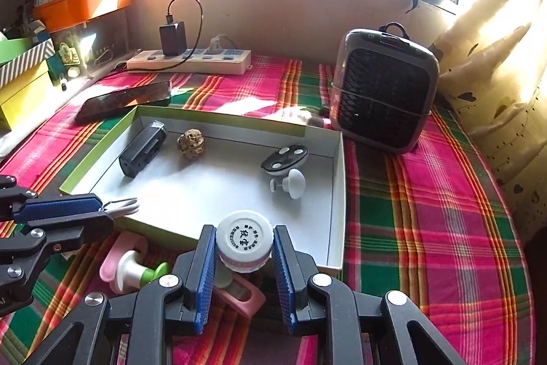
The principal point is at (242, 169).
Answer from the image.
(1) Tell me the coordinates of the black fob in the camera's frame of reference, where the axes are x right, y up, z backward, in cm.
Solution: (4.0, 1.0, -23.3)
(2) position of the tan knobbly nut wrt camera, x right, y up, z backward, units cm?
Solution: (-4.9, 2.6, -24.2)
